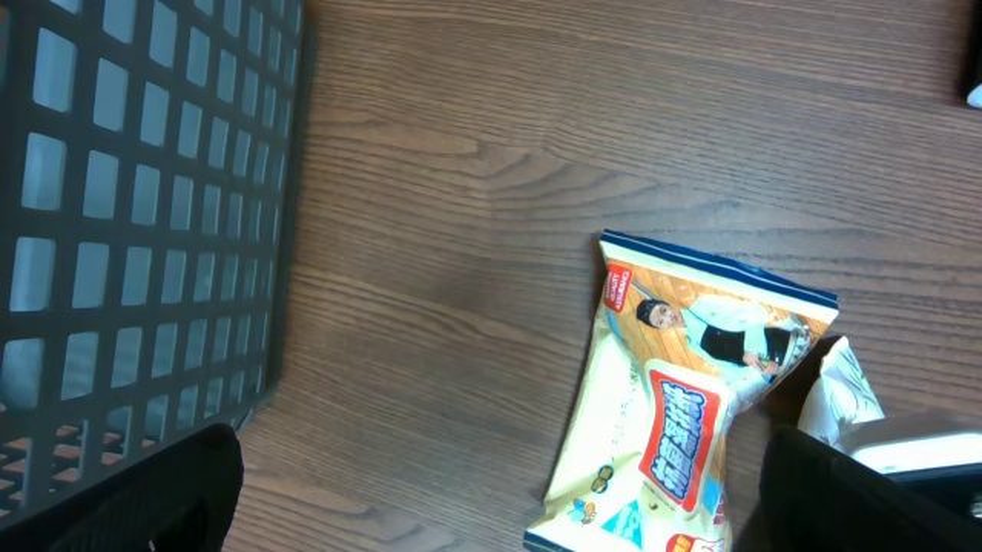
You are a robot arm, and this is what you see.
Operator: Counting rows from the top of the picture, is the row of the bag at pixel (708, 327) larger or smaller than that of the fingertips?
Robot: smaller
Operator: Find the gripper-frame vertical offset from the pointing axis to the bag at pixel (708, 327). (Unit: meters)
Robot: down by 0.080 m
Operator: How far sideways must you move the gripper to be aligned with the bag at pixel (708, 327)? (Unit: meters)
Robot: right by 0.125 m
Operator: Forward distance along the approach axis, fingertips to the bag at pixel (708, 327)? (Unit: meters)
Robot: 0.174 m
